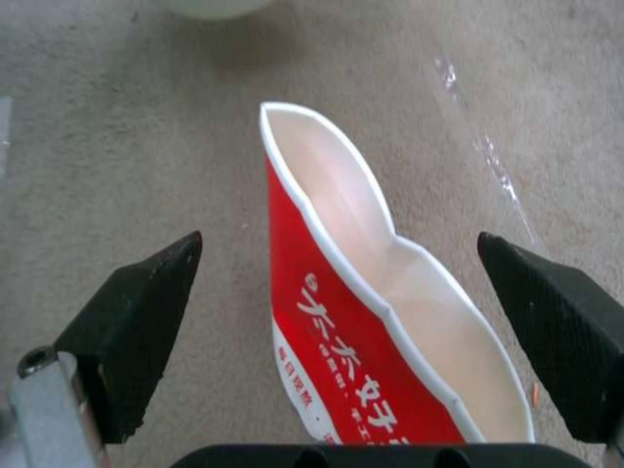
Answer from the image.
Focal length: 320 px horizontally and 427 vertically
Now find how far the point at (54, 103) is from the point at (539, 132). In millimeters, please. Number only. 455
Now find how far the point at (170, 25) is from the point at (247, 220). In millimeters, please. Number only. 181
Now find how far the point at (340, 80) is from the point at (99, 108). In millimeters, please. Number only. 213
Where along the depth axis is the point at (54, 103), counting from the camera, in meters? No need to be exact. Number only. 0.25
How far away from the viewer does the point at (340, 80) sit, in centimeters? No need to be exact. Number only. 31
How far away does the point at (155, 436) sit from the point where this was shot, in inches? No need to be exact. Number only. 7
